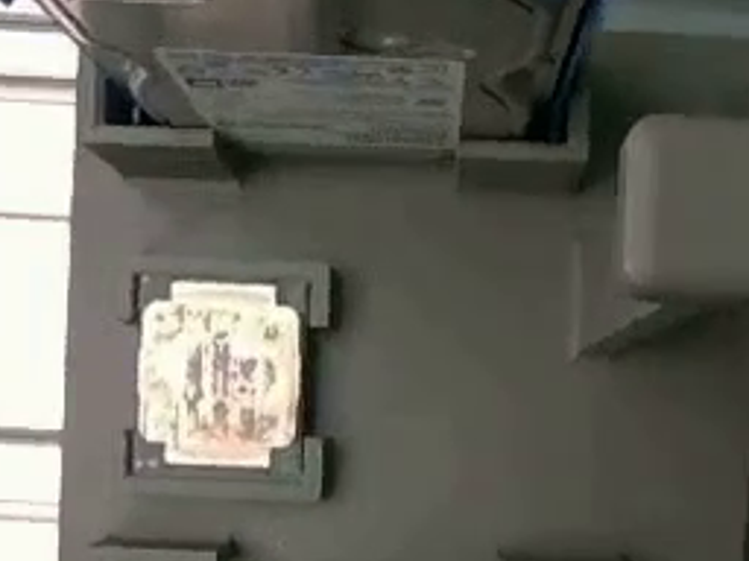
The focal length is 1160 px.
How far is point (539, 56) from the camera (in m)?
0.226
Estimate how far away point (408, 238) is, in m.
0.320
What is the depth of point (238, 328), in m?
0.307
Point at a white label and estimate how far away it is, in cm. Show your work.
Pixel: (264, 100)
Endpoints: (189, 96), (461, 108)
Apparent span = √((461 − 189)² + (108 − 96)²) = 272 px
Physical span ≈ 6.1 cm
Depth = focal length × physical span ÷ apparent span = 1160 × 6.1 ÷ 272 = 26.0 cm
